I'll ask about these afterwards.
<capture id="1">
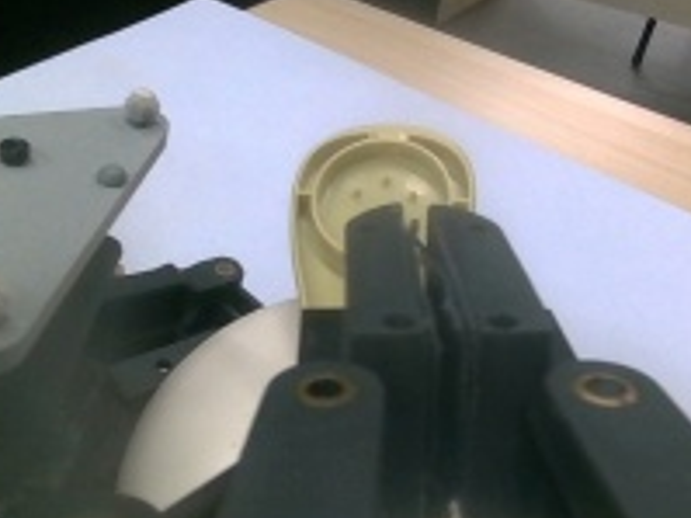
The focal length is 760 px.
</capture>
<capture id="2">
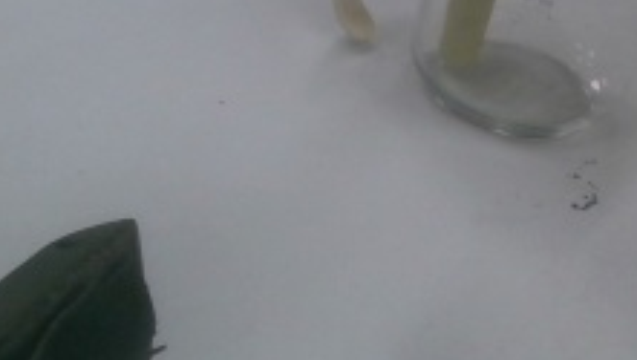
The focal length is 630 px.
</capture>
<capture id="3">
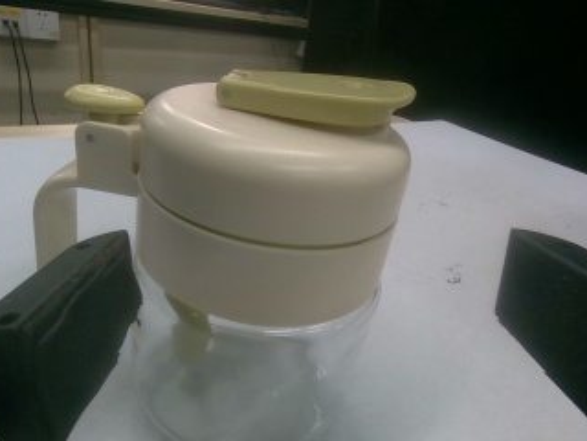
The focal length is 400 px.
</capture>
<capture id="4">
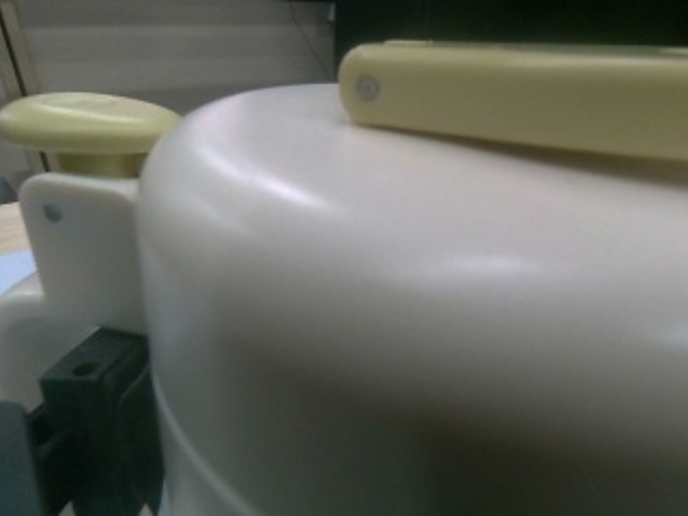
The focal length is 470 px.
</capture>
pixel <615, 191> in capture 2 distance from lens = 21.1 cm
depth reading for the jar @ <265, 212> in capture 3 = 8.9 cm
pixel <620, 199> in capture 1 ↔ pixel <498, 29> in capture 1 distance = 159.4 cm
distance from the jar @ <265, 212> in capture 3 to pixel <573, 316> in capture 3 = 6.2 cm
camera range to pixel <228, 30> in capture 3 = 147.3 cm
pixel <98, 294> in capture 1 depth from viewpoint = 11.7 cm
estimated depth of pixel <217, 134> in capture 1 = 40.7 cm
